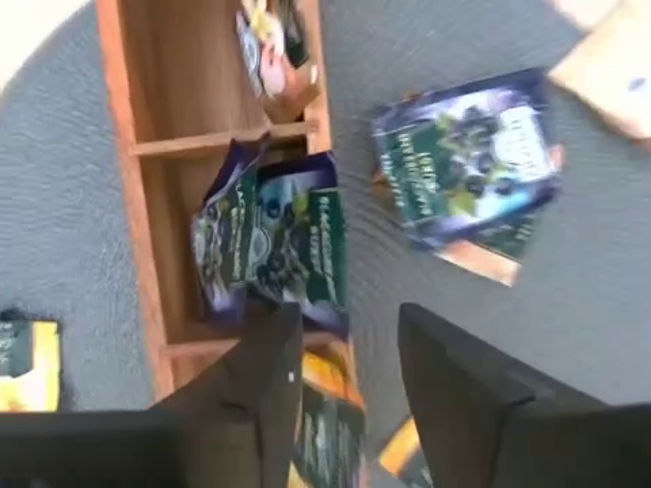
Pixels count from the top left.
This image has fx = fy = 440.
<question>100mm forward along the gripper axis — would that still leave it short of the dark blue sachet seen at (271, 243)?</question>
<answer>No.</answer>
<question>The dark blue sachet seen at (271, 243), left of the hand or right of it?</question>
<answer>For the dark blue sachet seen at (271, 243), it's left.</answer>
